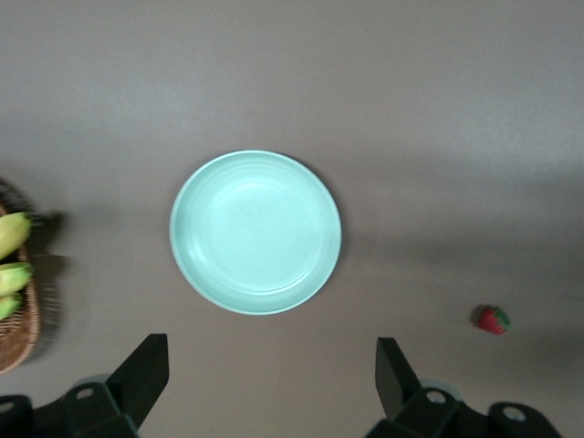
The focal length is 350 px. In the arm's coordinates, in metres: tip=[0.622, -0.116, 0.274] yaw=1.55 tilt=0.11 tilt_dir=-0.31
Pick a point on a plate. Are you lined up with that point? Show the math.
Plate: at (256, 223)
Where the gripper would land: (293, 231)
Gap right in the picture: about -0.044 m
Gap up in the picture: about 0.010 m
Picture right, in the arm's axes = (cos(yaw), sin(yaw)) = (cos(1.55), sin(1.55)) = (0.021, 1.000)
Picture up, in the arm's axes = (-sin(yaw), cos(yaw)) = (-1.000, 0.021)
Move = gap right * picture right + gap up * picture up = -0.044 * (0.021, 1.000) + 0.010 * (-1.000, 0.021) = (-0.011, -0.044) m
New position = tip + move = (0.622, -0.116) + (-0.011, -0.044) = (0.611, -0.160) m
Distance to move = sqrt((-0.011)^2 + (-0.044)^2) = 0.045 m
Lined up (within 0.02 m)? 0.045 >= 0.02, so no
